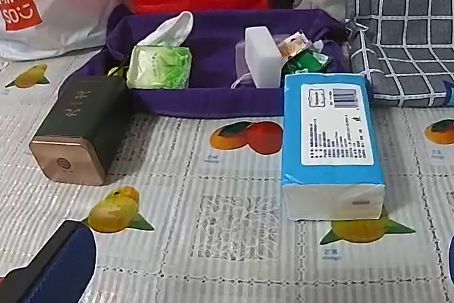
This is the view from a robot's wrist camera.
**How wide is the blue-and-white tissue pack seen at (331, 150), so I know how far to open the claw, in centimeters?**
8.8 cm

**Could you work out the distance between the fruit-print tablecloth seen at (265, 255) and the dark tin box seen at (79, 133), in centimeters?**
22.5 cm

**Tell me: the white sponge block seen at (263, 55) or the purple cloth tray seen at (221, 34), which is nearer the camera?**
the white sponge block

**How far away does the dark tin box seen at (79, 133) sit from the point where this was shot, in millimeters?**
400 mm

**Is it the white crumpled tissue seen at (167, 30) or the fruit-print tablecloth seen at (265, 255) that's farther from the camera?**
the white crumpled tissue

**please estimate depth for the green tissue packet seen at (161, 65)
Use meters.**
0.496 m

